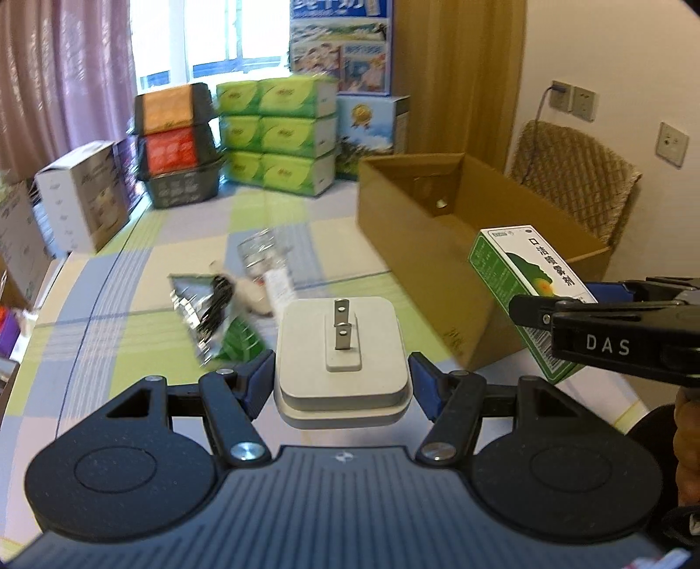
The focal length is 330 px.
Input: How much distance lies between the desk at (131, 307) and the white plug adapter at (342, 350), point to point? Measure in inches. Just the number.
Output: 16
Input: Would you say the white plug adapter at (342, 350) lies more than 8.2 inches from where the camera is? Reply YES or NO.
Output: NO
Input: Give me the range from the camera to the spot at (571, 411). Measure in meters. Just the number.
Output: 0.07
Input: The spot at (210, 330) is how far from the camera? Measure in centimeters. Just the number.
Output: 33
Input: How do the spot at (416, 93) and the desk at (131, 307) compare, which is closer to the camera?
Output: desk at (131, 307)
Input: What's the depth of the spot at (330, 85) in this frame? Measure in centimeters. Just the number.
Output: 57
